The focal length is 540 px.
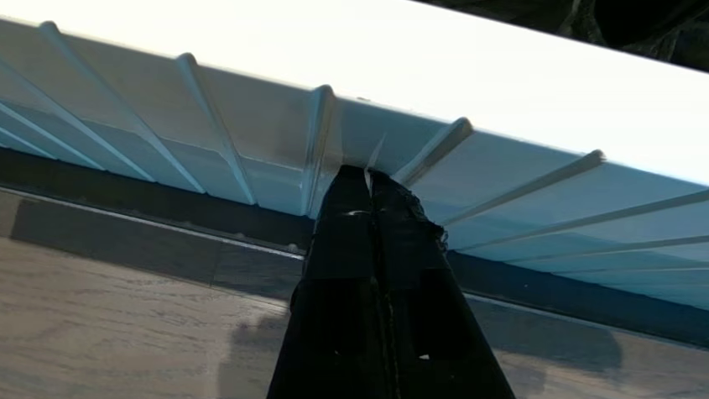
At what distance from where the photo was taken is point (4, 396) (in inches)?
17.79

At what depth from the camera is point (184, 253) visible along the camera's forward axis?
0.478m

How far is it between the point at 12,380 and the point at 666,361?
59.6 centimetres

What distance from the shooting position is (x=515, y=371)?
49.3cm

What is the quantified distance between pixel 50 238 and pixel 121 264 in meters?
0.071

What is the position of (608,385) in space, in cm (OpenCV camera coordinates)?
(23.1, 17.0, 50.4)

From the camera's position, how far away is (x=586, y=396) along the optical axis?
19.65 inches

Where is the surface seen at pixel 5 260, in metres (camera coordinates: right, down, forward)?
(-0.320, 0.056, 0.470)

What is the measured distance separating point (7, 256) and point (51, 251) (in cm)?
4.2

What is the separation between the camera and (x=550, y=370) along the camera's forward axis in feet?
1.637

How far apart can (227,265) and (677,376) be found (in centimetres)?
42.7

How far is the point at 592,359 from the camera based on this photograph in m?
0.506

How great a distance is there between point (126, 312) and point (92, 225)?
8.6 cm

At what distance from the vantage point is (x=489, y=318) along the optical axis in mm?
499

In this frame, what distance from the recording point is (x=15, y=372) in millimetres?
455

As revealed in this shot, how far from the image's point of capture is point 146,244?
1.565ft

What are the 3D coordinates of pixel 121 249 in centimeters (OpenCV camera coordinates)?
(-21.2, 4.5, 47.5)
